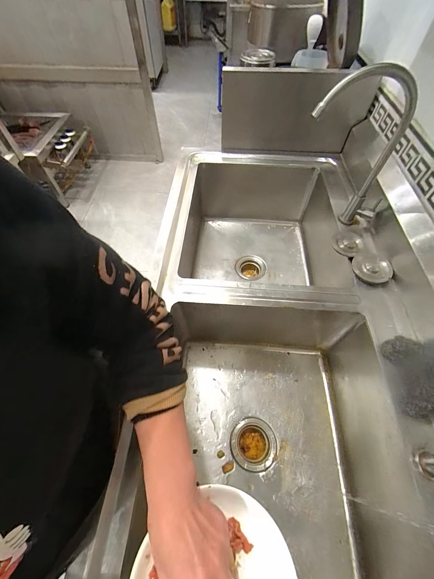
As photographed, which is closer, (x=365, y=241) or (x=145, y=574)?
(x=145, y=574)

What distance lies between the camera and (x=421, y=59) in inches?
21.28

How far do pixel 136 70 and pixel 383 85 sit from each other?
1672 mm

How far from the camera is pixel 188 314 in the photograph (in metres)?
0.58

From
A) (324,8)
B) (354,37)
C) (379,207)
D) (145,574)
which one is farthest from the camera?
(324,8)

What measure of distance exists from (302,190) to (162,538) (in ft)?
3.25

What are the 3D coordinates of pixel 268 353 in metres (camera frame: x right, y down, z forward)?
(0.148, 0.185, 0.700)

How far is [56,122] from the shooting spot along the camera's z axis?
1865 millimetres

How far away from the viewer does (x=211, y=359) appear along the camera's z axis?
703 millimetres

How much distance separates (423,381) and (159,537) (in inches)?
17.32

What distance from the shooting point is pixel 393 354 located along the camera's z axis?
0.45 m

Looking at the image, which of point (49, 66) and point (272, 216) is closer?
point (272, 216)

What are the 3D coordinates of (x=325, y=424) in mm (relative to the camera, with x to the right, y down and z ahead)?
(274, 340, 613)

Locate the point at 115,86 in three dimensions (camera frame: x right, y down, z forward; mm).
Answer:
(-725, -1449, 1740)

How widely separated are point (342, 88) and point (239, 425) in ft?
2.43

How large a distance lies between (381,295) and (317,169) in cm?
49.9

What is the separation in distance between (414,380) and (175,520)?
417 millimetres

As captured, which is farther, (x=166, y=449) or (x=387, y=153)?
(x=387, y=153)

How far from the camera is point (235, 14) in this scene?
1.29 m

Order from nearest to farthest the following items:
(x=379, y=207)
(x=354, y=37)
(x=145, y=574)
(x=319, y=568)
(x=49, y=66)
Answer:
(x=145, y=574) → (x=319, y=568) → (x=379, y=207) → (x=354, y=37) → (x=49, y=66)

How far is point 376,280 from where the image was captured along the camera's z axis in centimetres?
55.0

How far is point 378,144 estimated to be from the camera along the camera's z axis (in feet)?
2.34

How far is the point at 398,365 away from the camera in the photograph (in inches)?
17.23
